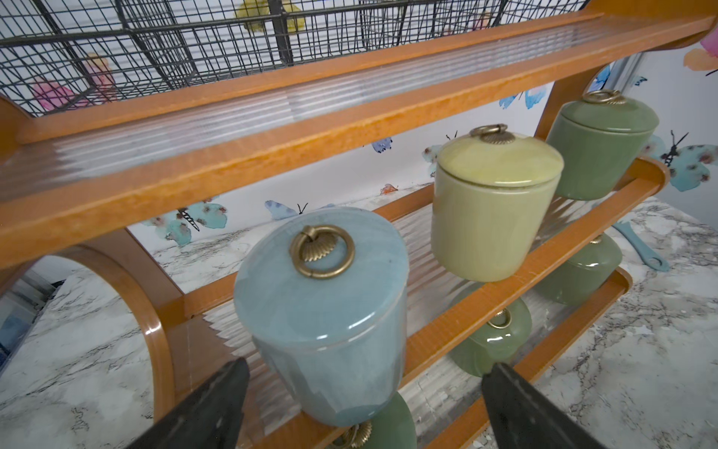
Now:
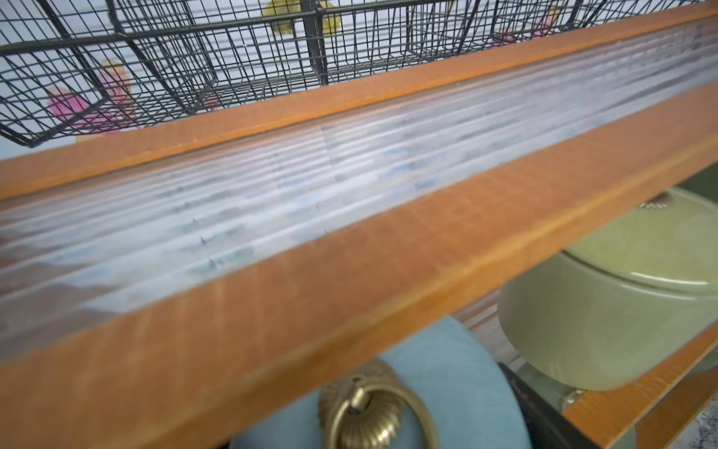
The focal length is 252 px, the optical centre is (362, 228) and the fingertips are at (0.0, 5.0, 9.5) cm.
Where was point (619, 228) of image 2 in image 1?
[476, 153]
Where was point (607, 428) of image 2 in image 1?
[493, 301]
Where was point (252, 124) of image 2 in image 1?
[240, 89]
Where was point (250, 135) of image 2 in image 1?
[239, 96]
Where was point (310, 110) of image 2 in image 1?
[278, 81]
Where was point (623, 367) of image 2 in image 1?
[500, 259]
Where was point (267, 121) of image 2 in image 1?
[249, 87]
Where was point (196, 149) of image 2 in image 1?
[200, 105]
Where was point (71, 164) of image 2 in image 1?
[109, 113]
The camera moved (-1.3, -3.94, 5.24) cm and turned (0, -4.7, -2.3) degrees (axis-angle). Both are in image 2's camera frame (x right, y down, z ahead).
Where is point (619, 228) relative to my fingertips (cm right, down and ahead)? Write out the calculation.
Match in image 1: (476, 153)
Lens distortion: small
Corrected for the turn = (476, 153) rotated by (0, 4.7, 2.3) degrees = (505, 155)
Parallax in x = 505 - 619 = -114 px
Pixels from centre = 505 - 362 = 143 px
Depth = (focal length * move right - pixels from centre * move ahead) / parallax = (252 * (-1.3) - 143 * 5.24) / (-114) = (-327.6 - 749.32) / (-114) = -1076.92 / (-114) = 9.4 cm
Right of the camera = (x - centre x) * depth / focal length = (619 - 362) * 9.4 / 252 = 9.6 cm
Down from the camera = (y - centre y) * depth / focal length = (228 - 228) * 9.4 / 252 = 0.0 cm
Offset = (right, down, depth) - fingertips = (9.6, 0.0, 9.4) - (0.0, 5.0, 9.5) = (9.6, -5.0, -0.1) cm
Between the fingers? no
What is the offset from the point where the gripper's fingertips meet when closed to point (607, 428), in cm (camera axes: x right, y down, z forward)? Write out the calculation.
Match in image 1: (493, 301)
Lens distortion: small
Corrected for the turn = (493, 301) rotated by (0, 4.7, 2.3) degrees = (517, 310)
Parallax in y = 310 - 428 = -118 px
Pixels from centre = 310 - 228 = 82 px
Depth = (focal length * move down - pixels from centre * move ahead) / parallax = (252 * (-3.94) - 82 * 5.24) / (-118) = (-992.88 - 429.68) / (-118) = -1422.56 / (-118) = 12.1 cm
Right of the camera: about 11.8 cm
Down from the camera: about 9.1 cm
Offset = (right, down, depth) - fingertips = (11.8, 9.1, 12.1) - (0.0, 5.0, 9.5) = (11.8, 4.1, 2.6) cm
Between the fingers? no
